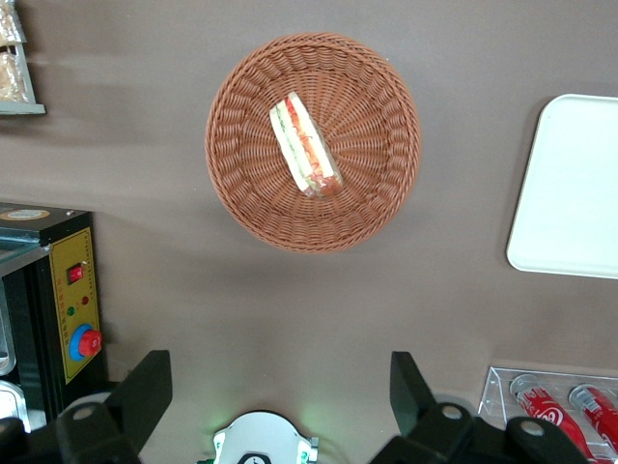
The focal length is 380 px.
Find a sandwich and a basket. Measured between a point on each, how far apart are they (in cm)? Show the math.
Sandwich: at (304, 145), depth ≈ 46.5 cm
Basket: at (242, 174), depth ≈ 56.4 cm
Gap in the image plane ≈ 9.7 cm
Depth gap = 56.4 − 46.5 = 9.9 cm
Straight-line distance = √(gap in the image plane² + depth gap²) = √(9.7² + 9.9²) = 13.9 cm
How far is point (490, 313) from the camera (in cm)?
63.1
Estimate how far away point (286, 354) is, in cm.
67.3
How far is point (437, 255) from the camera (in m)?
0.605
